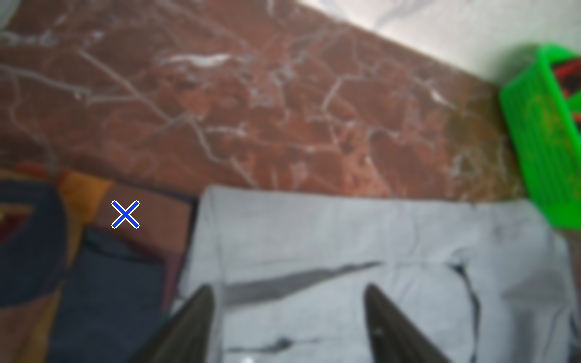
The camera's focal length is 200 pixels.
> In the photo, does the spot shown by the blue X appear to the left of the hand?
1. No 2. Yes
2. Yes
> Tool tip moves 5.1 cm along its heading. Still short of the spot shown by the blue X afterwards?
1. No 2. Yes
2. Yes
